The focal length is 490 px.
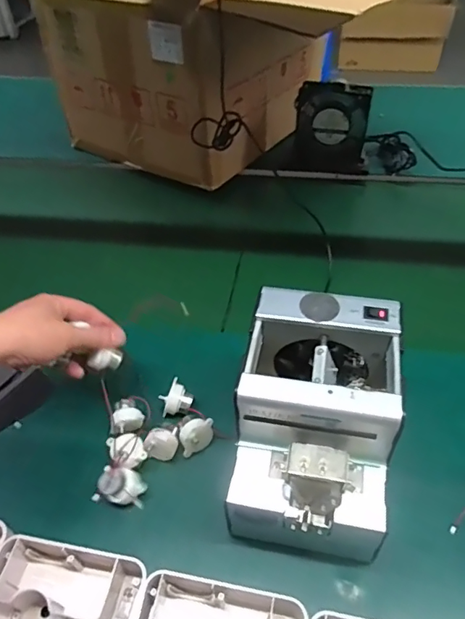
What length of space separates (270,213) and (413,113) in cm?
39.7

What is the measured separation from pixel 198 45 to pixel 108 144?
0.30 meters

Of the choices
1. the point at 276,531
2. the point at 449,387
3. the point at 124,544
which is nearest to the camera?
the point at 276,531

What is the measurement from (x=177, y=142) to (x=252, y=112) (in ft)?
0.50

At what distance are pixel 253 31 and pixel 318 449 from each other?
62.0 centimetres

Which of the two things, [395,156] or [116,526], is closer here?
[116,526]

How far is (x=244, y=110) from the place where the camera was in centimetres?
81.9

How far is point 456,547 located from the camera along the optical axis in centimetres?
42.0

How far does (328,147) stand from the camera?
865 millimetres

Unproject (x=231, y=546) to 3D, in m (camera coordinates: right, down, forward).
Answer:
(-0.001, 0.223, 0.459)

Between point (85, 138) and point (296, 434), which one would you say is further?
point (85, 138)

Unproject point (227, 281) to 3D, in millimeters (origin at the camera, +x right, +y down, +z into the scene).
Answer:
(-7, -40, 691)

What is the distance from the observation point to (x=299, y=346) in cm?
44.4

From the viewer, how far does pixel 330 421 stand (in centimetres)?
37.1

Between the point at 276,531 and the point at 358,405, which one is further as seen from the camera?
the point at 276,531

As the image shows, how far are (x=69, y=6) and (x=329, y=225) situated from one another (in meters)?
0.56

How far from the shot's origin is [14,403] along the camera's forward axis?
0.39 m

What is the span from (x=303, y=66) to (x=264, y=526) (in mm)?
828

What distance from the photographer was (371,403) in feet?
1.18

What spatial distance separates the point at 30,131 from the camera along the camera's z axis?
3.432 ft

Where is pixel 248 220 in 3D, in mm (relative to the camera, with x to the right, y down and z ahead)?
(29, -168, 913)

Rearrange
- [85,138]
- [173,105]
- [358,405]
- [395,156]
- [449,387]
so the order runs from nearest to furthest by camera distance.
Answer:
[358,405], [449,387], [173,105], [395,156], [85,138]

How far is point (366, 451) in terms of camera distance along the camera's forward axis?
0.39 meters
